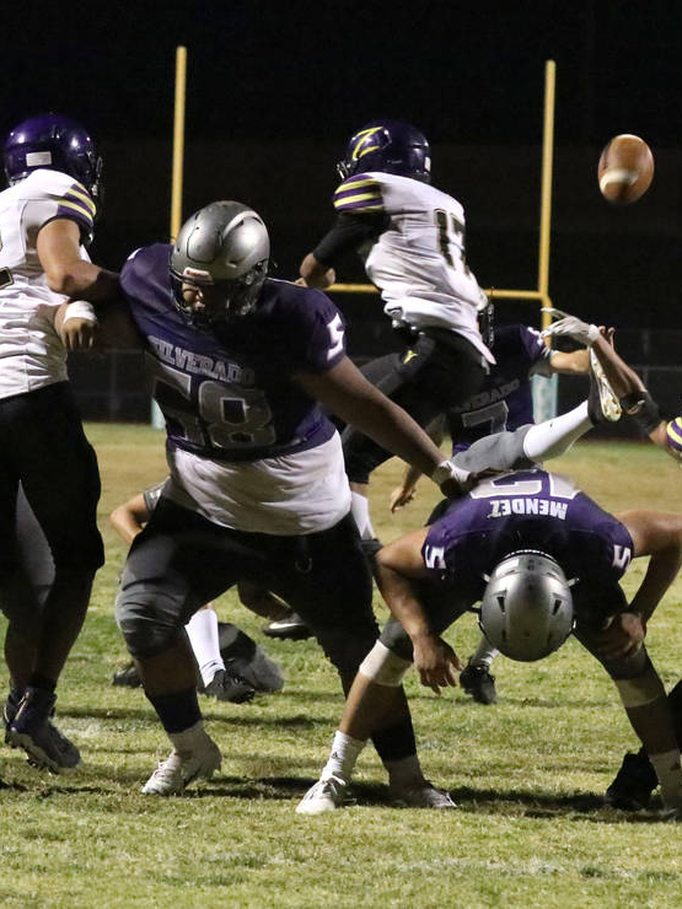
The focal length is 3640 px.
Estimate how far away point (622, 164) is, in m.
16.375
